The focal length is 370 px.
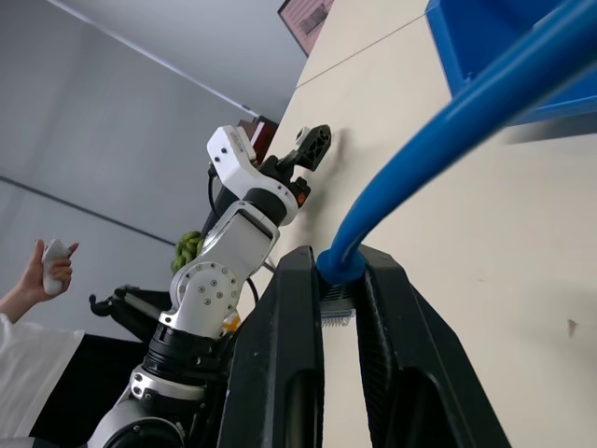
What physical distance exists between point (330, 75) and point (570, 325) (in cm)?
50.2

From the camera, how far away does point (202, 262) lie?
309 millimetres

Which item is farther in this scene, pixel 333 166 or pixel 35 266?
pixel 35 266

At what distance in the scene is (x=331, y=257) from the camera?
0.07 metres

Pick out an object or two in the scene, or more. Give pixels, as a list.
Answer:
- cable (420, 160)

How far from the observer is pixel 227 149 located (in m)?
0.38

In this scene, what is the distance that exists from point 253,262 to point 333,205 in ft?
0.41

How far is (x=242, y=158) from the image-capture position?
1.247 ft

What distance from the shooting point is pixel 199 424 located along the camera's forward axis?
0.945 feet

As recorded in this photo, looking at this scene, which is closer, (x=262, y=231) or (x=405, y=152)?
(x=405, y=152)

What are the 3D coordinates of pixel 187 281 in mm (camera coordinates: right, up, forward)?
(-86, -47, 299)

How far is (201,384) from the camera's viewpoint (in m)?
0.29

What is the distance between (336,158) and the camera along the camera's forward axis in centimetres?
44.6

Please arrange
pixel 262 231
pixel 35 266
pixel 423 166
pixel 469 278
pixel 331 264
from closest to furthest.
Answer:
pixel 423 166
pixel 331 264
pixel 469 278
pixel 262 231
pixel 35 266

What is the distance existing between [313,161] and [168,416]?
291 mm

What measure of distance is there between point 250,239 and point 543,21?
0.994 ft

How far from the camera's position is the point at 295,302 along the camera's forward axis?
0.07 metres

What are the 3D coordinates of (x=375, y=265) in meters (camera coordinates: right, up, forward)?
(0.017, -0.009, 0.079)
